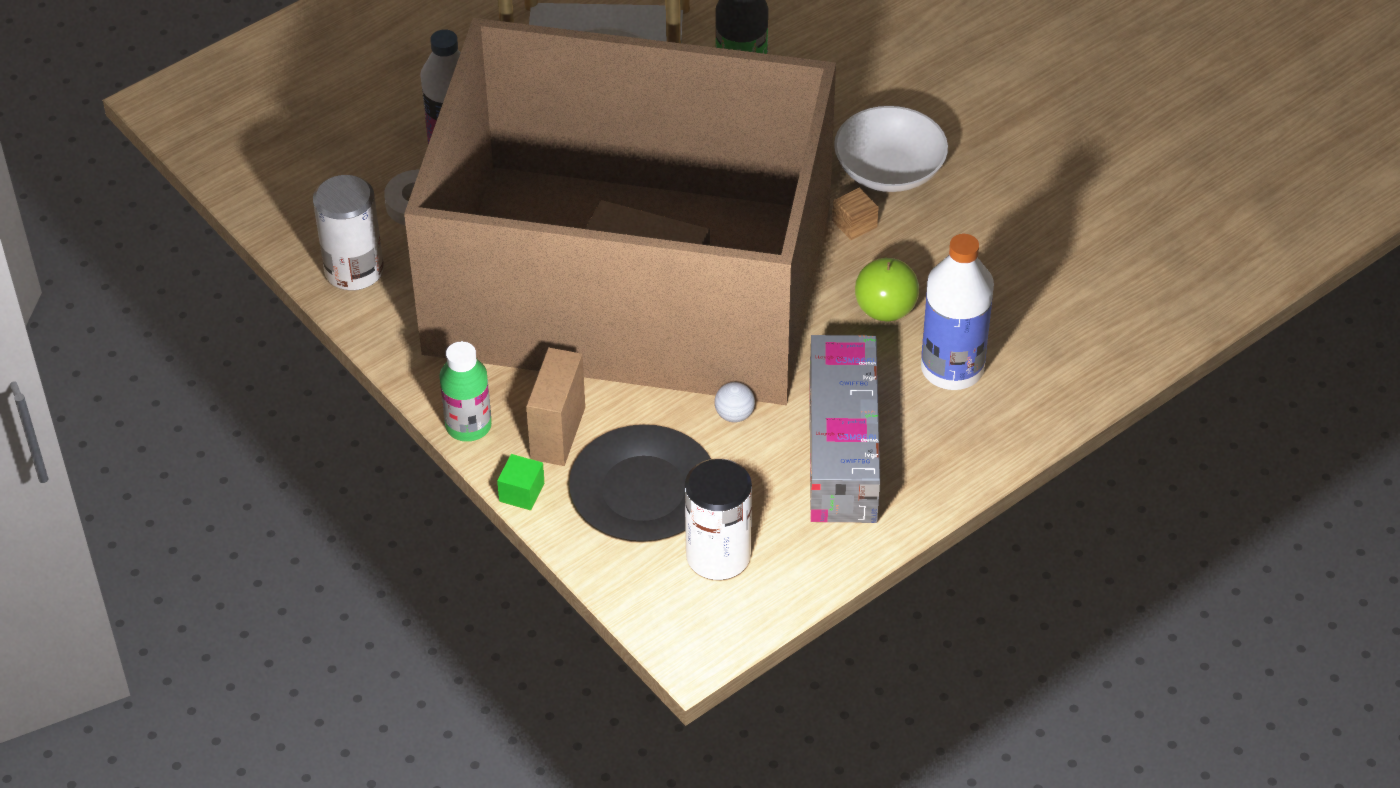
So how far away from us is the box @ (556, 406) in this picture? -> ~9.4 feet
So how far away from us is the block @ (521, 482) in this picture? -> ~9.4 feet
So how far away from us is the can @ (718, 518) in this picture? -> ~9.0 feet
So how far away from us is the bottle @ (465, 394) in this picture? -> ~9.5 feet
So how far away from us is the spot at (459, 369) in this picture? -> ~9.4 feet
